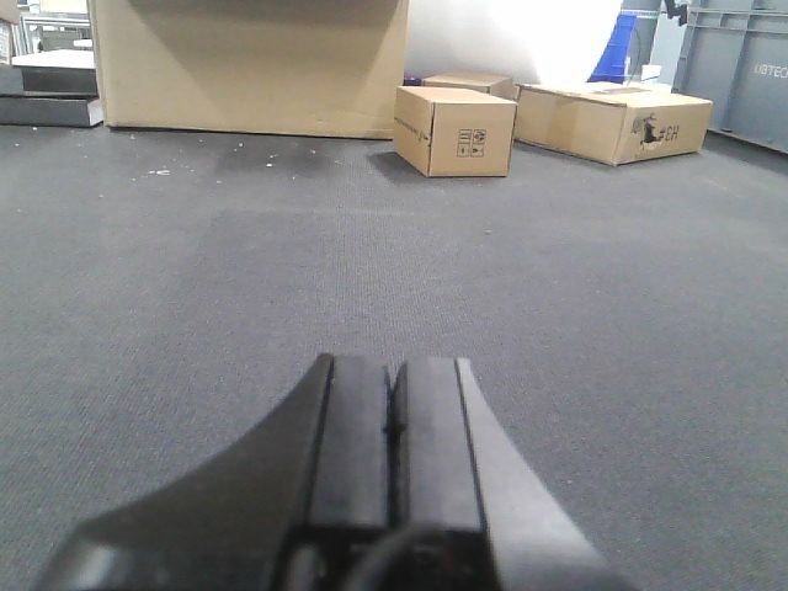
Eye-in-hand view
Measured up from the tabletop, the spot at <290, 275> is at 0.0 cm.
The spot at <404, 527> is 14.7 cm above the tabletop.
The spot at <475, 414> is 14.4 cm above the tabletop.
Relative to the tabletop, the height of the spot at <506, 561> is 15.1 cm.
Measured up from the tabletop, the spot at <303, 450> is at 14.8 cm.
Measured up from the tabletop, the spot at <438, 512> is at 14.7 cm.
